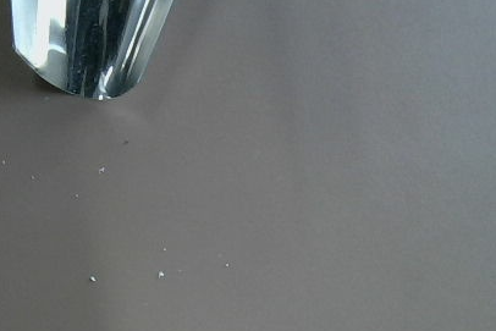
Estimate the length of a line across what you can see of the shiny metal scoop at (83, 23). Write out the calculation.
Actual size: about 7.6 cm
Endpoints: (14, 23), (163, 23)
Apparent size = 163 - 14 = 149 px
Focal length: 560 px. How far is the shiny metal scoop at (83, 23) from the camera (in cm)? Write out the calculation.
Distance from the camera = focal length * actual size / apparent size = 560 * 7.6 / 149 = 28.6 cm
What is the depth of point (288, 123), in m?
0.314
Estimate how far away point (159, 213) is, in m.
0.322
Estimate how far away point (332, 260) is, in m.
0.321
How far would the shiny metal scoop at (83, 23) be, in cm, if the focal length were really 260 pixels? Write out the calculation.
Distance from the camera = focal length * actual size / apparent size = 260 * 7.6 / 149 = 13.3 cm
